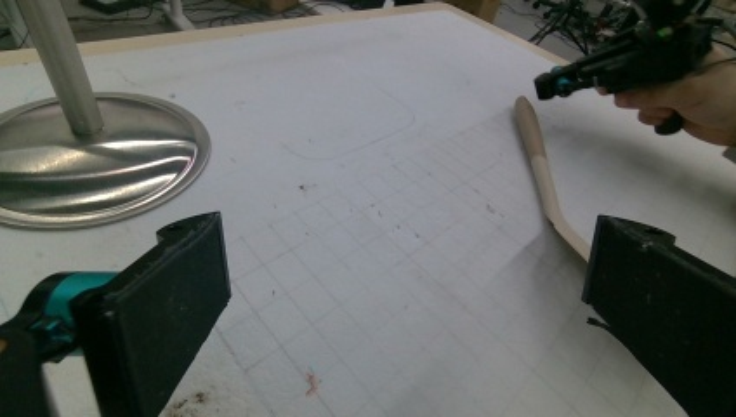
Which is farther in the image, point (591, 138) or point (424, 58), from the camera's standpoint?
point (424, 58)

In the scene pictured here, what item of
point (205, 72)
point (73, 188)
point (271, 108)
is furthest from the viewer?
point (205, 72)

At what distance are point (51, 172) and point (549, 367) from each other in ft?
1.04

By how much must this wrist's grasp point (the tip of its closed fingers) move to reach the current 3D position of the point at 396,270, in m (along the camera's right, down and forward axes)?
(0.008, 0.032, 0.126)

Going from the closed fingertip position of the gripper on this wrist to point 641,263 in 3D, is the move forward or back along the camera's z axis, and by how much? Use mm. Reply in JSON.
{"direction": "back", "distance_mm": 37}

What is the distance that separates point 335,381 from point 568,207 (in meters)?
0.24

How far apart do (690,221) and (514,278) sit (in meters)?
0.22

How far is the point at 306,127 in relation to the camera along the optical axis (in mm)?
329

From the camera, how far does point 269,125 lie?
1.052 feet

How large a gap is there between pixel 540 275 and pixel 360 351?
14.1cm

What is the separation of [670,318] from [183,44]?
0.45 metres

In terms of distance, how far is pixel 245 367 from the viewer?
0.18 m

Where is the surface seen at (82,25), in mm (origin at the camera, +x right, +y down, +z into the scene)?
(-1265, -811, 1655)

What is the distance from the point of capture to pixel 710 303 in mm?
62

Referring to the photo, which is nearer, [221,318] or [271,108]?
[221,318]

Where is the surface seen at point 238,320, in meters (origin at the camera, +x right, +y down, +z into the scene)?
(-0.068, 0.059, 0.196)

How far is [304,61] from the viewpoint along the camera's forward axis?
0.42m

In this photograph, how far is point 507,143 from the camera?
374 millimetres

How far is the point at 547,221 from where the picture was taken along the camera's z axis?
0.989 ft

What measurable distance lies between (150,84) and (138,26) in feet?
5.96

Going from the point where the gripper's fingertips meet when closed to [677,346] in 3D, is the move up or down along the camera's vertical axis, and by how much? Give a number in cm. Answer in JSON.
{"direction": "down", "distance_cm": 1.8}

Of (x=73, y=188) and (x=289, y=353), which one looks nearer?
(x=289, y=353)

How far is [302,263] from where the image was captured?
0.752 ft

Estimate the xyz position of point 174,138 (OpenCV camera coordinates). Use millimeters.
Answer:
(-144, -52, 278)

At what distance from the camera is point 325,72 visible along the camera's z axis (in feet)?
1.34

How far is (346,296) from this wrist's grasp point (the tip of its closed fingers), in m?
0.12

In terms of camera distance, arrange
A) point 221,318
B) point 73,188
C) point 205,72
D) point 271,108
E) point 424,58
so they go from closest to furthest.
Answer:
1. point 221,318
2. point 73,188
3. point 271,108
4. point 205,72
5. point 424,58
